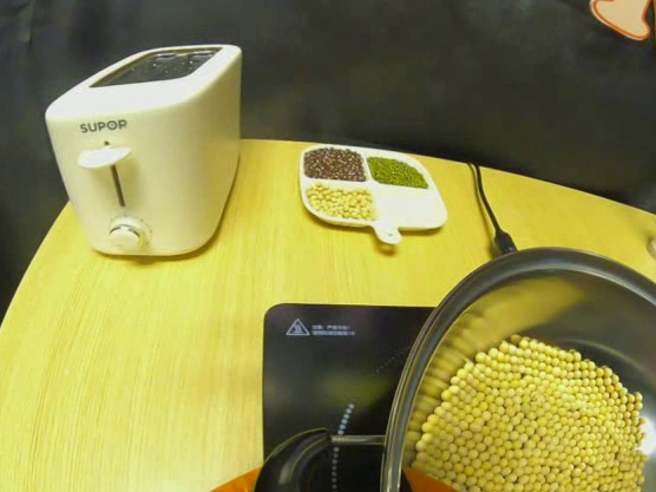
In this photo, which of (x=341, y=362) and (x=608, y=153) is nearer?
(x=341, y=362)

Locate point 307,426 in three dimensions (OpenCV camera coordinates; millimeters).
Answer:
(-11, 106, 176)

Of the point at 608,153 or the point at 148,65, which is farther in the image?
the point at 608,153

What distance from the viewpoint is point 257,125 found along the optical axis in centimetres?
45.4

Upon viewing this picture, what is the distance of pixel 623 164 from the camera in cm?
47.0

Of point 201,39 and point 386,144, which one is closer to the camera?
point 201,39

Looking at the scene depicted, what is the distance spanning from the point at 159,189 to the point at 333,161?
23.1cm

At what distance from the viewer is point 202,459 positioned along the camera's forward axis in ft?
0.611

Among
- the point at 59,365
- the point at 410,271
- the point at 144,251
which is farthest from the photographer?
the point at 410,271

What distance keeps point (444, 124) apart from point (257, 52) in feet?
0.819

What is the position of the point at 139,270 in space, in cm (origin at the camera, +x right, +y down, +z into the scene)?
(-16.0, 1.8, 29.3)

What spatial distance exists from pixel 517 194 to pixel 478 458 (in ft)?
1.408

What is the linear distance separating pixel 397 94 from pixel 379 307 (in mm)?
320

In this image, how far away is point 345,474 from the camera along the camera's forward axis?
155 millimetres

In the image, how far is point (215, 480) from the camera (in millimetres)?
177

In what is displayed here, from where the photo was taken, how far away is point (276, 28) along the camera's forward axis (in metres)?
0.359

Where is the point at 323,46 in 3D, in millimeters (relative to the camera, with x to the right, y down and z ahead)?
(-6, -263, 378)

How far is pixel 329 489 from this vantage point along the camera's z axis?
0.148m

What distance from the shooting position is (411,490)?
0.099 m

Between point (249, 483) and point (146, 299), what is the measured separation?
0.680 feet

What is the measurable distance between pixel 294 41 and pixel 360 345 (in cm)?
37.4

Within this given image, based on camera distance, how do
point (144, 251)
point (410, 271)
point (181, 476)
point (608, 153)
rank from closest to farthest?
point (181, 476) < point (144, 251) < point (410, 271) < point (608, 153)

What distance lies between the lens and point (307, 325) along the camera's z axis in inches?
8.84
